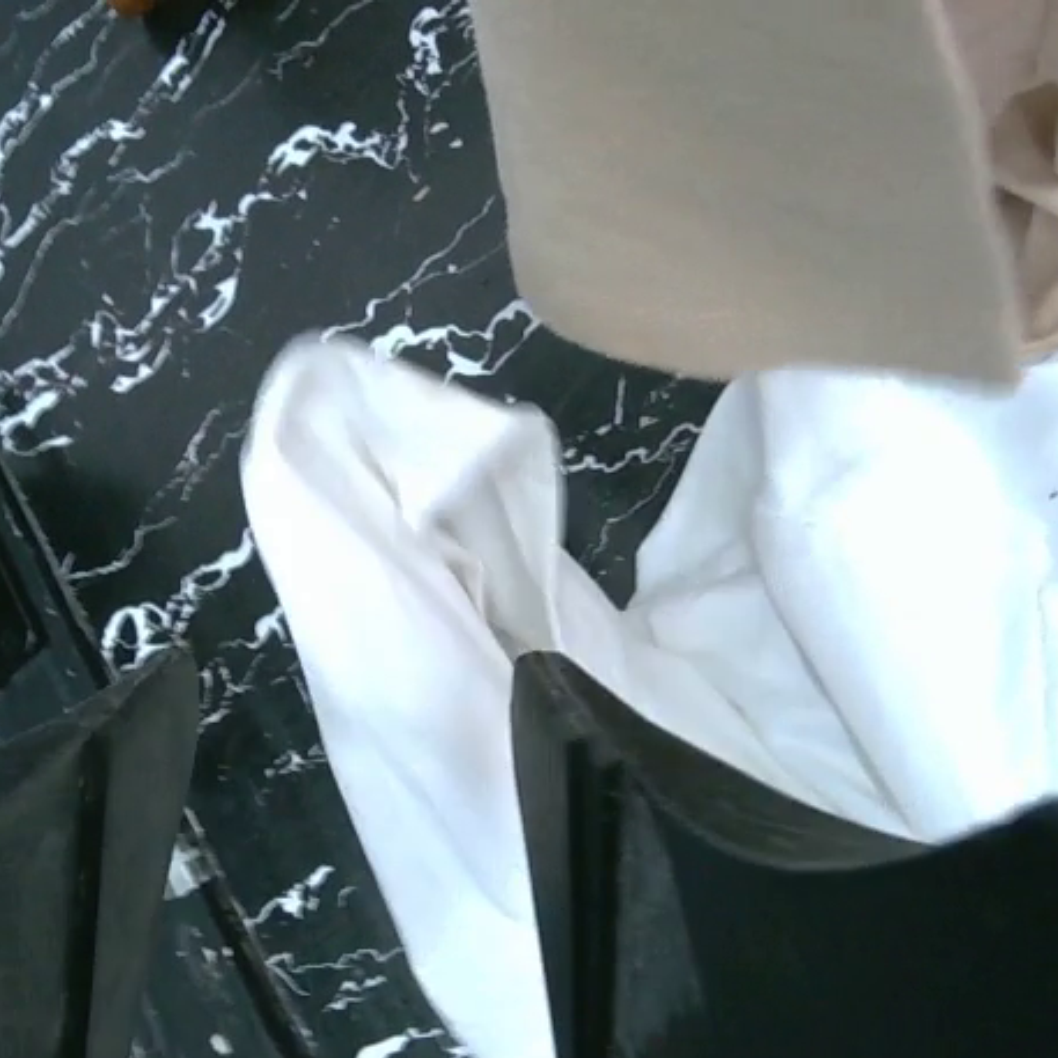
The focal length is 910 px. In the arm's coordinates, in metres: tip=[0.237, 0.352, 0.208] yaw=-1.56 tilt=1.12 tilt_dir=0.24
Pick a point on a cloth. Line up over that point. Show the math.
Cloth: pixel (873, 614)
Spot straight below the gripper: (482, 686)
Error right in the image ~ 0.084 m
Error up in the image ~ 0.016 m
Image right, in the arm's axes = (cos(yaw), sin(yaw)) = (cos(-1.56), sin(-1.56)) = (0.011, -1.000)
Image up, in the arm's axes = (-sin(yaw), cos(yaw)) = (1.000, 0.011)
Move = error right * image right + error up * image up = 0.084 * (0.011, -1.000) + 0.016 * (1.000, 0.011) = (0.017, -0.084) m
Goal = tip + move = (0.237, 0.352) + (0.017, -0.084) = (0.254, 0.268) m
Length of the move = sqrt(0.017**2 + (-0.084)**2) = 0.086 m
Lined up to begin with (within 0.02 m)? 0.086 >= 0.02, so no
